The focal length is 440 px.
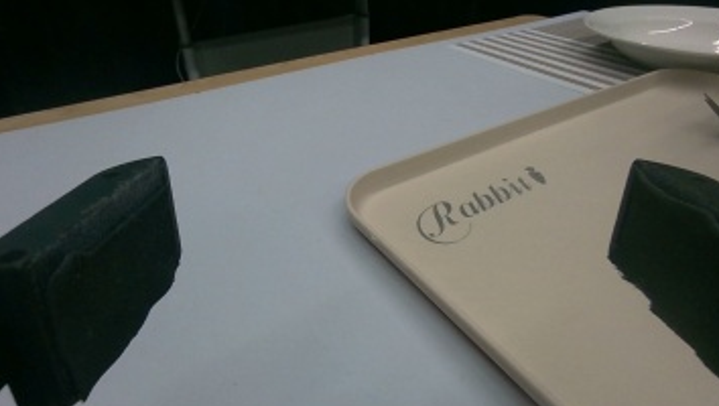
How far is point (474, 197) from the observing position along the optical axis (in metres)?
0.26

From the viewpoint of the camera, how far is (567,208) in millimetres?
253

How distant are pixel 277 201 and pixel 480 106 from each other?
209 mm

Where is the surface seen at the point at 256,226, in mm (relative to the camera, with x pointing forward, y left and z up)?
(253, 59, -13)

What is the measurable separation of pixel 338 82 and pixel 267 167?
6.94 inches

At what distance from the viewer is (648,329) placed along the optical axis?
182 millimetres

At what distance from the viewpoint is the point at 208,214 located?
265 millimetres

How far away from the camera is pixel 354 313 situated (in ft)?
0.65

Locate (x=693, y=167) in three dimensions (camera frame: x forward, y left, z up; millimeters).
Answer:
(285, -220, 23)

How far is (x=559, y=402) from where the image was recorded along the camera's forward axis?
0.15 meters

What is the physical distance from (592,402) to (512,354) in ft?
0.10

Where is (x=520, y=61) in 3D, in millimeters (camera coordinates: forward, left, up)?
(485, -180, 158)

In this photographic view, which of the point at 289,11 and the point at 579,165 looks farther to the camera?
the point at 289,11

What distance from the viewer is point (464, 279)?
0.21 meters

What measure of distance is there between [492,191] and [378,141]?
0.10m

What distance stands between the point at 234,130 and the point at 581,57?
390mm

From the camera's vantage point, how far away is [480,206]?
25.7 centimetres

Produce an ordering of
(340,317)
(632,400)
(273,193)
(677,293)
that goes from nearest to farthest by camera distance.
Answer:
(677,293) < (632,400) < (340,317) < (273,193)

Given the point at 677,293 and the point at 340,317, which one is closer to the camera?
the point at 677,293

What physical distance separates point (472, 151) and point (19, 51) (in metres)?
1.41

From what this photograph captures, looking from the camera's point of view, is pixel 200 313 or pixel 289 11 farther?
pixel 289 11

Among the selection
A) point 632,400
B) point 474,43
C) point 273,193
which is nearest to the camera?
point 632,400

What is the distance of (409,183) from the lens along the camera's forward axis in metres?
0.28
